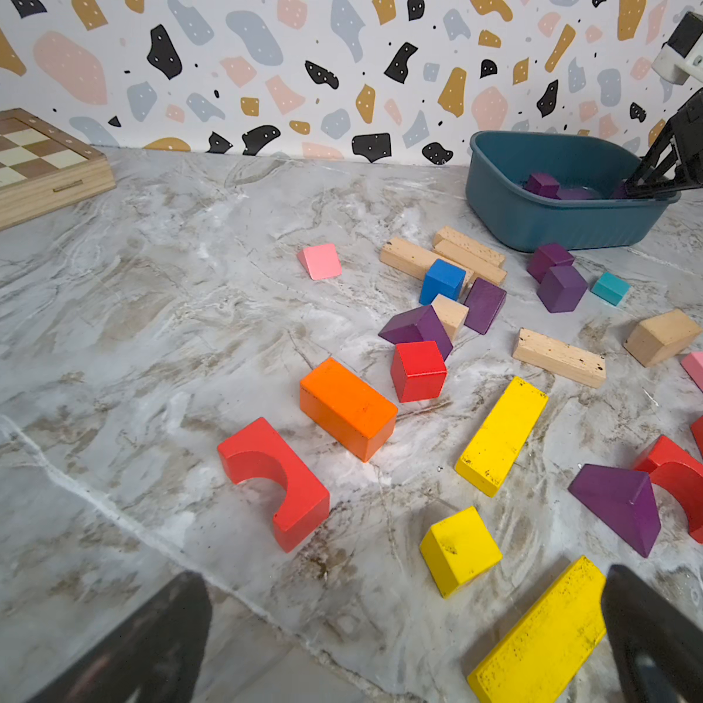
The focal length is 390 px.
> Does the yellow cube at pixel (x=461, y=552) appear somewhere other than left of the photo's centre?
yes
> To stop the brick at pixel (x=348, y=408) from being pushed sideways into the yellow bar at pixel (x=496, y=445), which side of the brick at pixel (x=348, y=408) should a stopper go on, left or right, as the camera sees it?
right
> After a vertical cut through the gripper's center, which piece, left or right, should I keep to get rid of the yellow bar?
left
> Moving the yellow cube at pixel (x=461, y=552) away from the photo's centre by pulling: which side is the puller on, left or right?
right
> Reading the image from its top edge downward, does the yellow cube at pixel (x=461, y=552) come after the brick at pixel (x=348, y=408)?
yes
